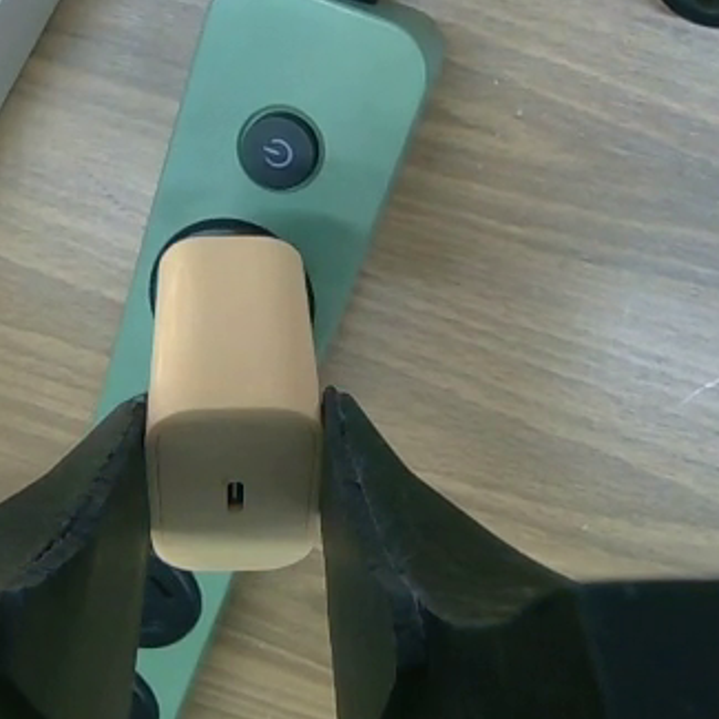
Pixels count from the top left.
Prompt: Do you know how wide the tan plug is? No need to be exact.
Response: 25 mm

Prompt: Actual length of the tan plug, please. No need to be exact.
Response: 57 mm

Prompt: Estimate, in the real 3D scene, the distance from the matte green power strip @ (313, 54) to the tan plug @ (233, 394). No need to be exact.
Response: 72 mm

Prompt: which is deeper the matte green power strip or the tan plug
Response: the matte green power strip

